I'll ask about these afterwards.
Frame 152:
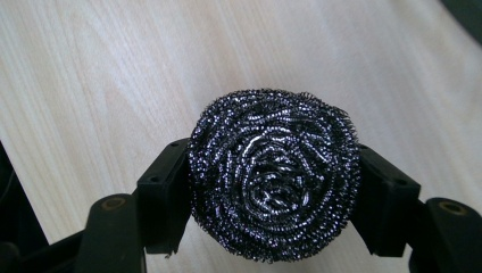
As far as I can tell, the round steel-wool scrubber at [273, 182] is 6.8 centimeters from the camera.
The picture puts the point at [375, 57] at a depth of 12.5 centimeters.
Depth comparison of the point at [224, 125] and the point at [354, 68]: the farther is the point at [354, 68].
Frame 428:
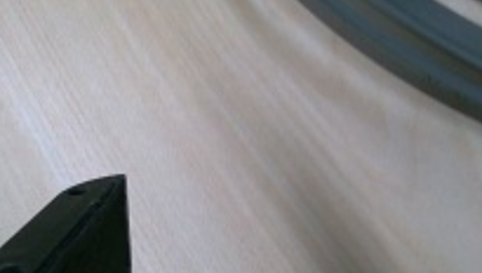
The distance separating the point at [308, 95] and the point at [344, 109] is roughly 1.2 centimeters.
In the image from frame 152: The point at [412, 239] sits 6.6 centimeters from the camera.
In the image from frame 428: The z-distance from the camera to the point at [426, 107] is 16.0 centimeters.
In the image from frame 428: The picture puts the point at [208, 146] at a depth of 16.9 centimeters.
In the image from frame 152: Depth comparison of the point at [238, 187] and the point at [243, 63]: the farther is the point at [243, 63].
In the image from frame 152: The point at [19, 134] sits 13.6 centimeters from the camera.
